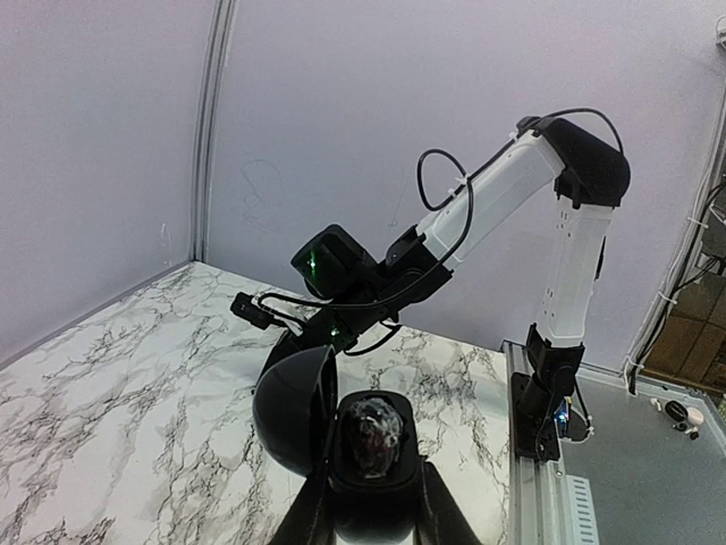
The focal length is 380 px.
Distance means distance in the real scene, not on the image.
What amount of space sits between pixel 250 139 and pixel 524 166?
1.943 feet

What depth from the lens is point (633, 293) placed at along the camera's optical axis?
2.078ft

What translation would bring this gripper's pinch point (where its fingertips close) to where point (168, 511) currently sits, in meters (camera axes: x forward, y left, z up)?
(0.206, 0.203, -0.178)

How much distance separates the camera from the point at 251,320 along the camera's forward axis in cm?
45.2

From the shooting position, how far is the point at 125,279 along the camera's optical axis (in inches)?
25.90

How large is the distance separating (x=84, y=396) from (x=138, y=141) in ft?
1.521

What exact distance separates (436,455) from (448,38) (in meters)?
0.666

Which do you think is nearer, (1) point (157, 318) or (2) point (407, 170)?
(1) point (157, 318)

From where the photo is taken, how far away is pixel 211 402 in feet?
1.488

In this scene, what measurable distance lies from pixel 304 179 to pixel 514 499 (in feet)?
2.180

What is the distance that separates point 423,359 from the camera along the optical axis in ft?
2.095

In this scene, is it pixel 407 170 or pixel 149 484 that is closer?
pixel 149 484

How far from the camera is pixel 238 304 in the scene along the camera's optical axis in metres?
0.452

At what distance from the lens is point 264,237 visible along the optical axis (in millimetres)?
821

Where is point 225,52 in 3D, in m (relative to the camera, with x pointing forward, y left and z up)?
(0.689, 0.314, 0.492)

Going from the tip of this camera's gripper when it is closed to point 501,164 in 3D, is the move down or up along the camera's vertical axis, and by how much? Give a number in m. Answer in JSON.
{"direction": "up", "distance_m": 0.175}

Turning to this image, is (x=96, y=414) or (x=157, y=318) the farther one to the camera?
(x=157, y=318)

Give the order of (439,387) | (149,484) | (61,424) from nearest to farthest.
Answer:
(149,484) → (61,424) → (439,387)

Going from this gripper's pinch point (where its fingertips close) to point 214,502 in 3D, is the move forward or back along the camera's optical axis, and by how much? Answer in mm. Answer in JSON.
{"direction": "forward", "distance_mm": 232}

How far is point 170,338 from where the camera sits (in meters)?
0.553

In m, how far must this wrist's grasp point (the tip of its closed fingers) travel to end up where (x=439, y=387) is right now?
0.505

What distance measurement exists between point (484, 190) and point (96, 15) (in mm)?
638

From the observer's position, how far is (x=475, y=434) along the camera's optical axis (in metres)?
0.487

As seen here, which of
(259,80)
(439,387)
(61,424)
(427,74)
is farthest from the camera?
(259,80)

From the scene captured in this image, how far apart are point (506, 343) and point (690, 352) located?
2.513 m

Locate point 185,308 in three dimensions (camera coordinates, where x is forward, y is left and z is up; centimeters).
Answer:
(63.9, 33.5, -5.1)

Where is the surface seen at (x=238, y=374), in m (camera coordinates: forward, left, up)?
(0.516, 0.188, -0.134)
